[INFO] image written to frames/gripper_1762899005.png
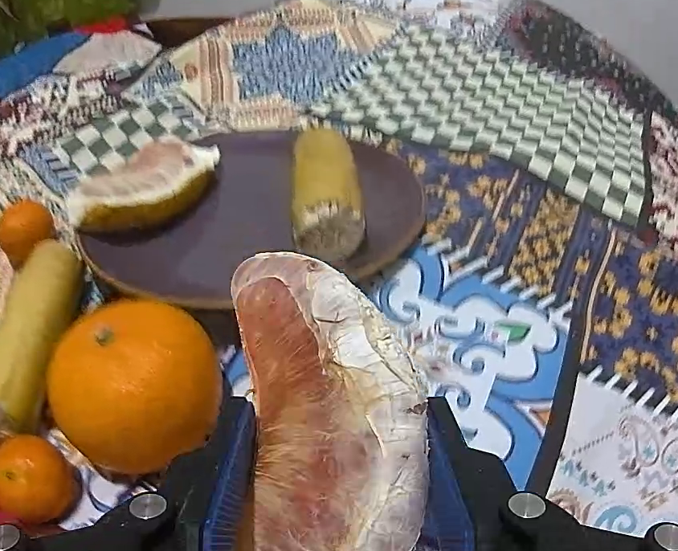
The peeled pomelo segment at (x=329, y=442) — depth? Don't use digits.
ten centimetres
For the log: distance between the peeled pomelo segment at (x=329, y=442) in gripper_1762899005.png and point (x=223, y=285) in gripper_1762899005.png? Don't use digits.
fourteen centimetres
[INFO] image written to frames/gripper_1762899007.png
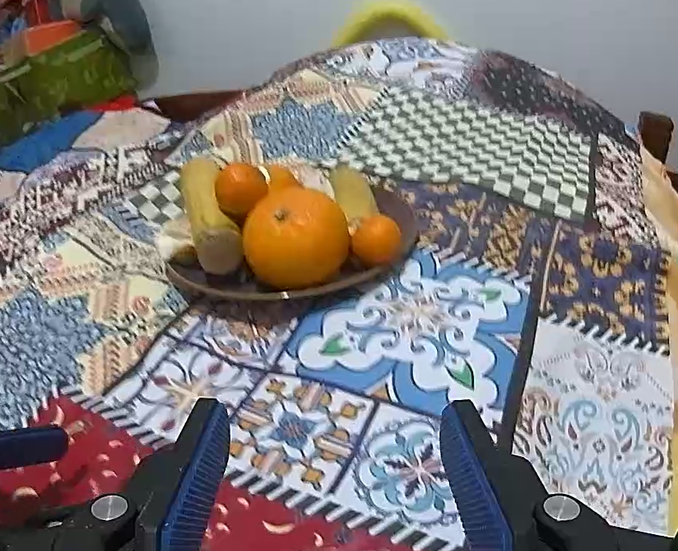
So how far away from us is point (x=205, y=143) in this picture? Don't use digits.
fifty-four centimetres
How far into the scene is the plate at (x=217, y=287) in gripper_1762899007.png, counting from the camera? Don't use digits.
thirty-three centimetres
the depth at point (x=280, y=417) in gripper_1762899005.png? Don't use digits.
eleven centimetres
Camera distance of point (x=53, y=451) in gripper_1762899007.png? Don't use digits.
twenty centimetres
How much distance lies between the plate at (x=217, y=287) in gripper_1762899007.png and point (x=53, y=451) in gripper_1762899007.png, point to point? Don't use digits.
sixteen centimetres
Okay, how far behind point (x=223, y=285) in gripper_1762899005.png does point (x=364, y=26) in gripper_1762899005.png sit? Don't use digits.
twenty-four centimetres
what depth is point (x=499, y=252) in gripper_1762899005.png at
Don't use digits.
twenty-five centimetres
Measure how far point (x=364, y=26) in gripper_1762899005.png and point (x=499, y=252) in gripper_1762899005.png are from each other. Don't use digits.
thirty-four centimetres
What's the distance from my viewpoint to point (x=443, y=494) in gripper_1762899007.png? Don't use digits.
twenty-one centimetres
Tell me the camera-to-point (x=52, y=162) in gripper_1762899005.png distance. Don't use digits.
thirty centimetres
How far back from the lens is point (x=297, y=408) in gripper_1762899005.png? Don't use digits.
eleven centimetres
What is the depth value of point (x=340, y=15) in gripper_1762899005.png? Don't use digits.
forty-eight centimetres
